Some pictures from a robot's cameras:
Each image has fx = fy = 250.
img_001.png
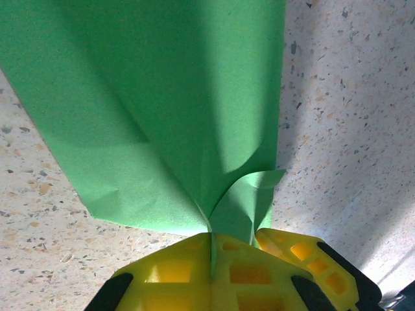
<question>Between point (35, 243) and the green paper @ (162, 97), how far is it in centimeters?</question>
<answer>8.8</answer>
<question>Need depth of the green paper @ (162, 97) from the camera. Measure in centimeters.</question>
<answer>9.6</answer>
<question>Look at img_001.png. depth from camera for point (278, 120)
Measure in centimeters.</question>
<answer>12.4</answer>
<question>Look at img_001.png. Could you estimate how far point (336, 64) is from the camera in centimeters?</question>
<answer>11.9</answer>
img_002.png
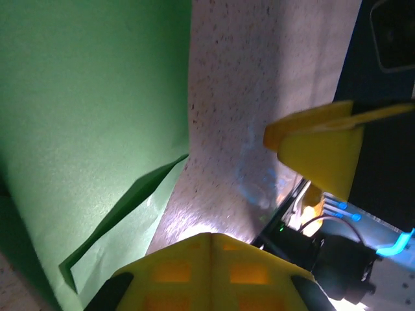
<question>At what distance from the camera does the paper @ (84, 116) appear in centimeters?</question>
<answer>9.6</answer>
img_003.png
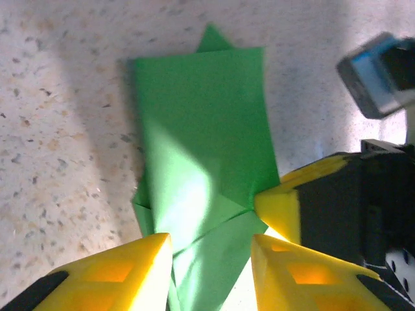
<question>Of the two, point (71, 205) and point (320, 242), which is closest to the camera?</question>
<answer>point (71, 205)</answer>
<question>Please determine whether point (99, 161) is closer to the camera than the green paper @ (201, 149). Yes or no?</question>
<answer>yes</answer>
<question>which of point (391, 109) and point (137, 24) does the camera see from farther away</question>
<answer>point (391, 109)</answer>
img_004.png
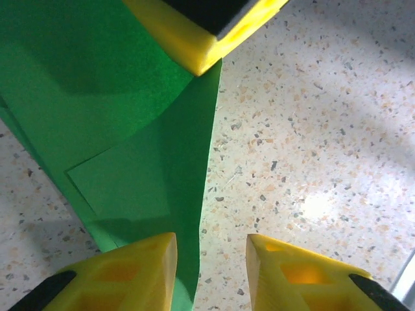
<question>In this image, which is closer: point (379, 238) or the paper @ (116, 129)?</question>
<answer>paper @ (116, 129)</answer>
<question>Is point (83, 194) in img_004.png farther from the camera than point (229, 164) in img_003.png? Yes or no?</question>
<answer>no</answer>
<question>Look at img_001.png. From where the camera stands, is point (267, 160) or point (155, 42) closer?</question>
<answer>point (155, 42)</answer>
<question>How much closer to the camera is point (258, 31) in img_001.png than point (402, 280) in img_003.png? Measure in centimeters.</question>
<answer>3.1</answer>
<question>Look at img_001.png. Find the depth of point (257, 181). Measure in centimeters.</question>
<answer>14.0</answer>
